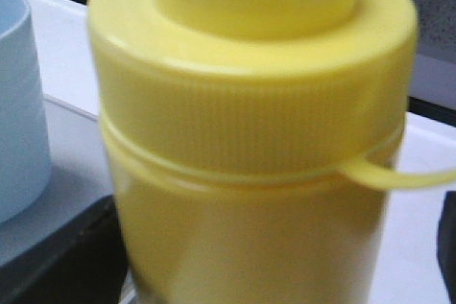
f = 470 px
What is the depth value of the cup?
(A) 12.5 inches
(B) 7.1 inches
(C) 38.8 inches
(D) 22.0 inches
-> (B)
right of the claw: the cup?
(A) Yes
(B) No
-> (B)
